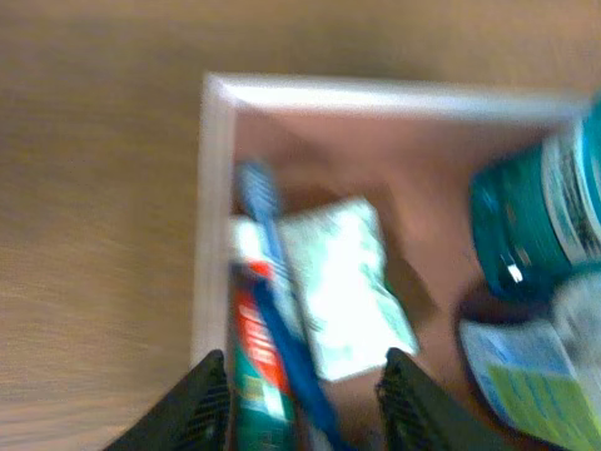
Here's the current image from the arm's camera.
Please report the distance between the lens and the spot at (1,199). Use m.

around 0.237m

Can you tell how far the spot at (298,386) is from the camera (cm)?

around 21.3cm

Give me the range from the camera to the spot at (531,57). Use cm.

around 29.9cm

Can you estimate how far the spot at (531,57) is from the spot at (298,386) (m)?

around 0.287m

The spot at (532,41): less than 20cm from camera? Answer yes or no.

no

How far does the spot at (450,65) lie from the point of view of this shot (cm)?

around 28.9cm

